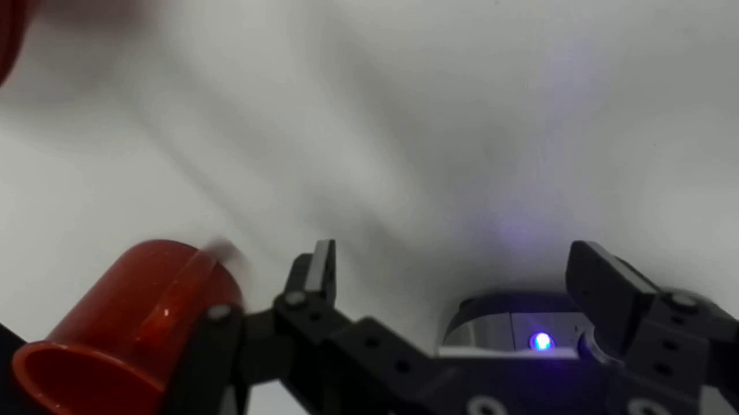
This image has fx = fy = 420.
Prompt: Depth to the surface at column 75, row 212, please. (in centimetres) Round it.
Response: 25 cm

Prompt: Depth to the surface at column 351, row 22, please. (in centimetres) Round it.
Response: 16 cm

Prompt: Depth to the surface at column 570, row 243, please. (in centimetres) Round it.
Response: 20 cm

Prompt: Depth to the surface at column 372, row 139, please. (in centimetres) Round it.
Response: 19 cm

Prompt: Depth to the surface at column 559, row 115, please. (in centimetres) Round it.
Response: 17 cm

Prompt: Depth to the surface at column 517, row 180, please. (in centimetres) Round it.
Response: 19 cm

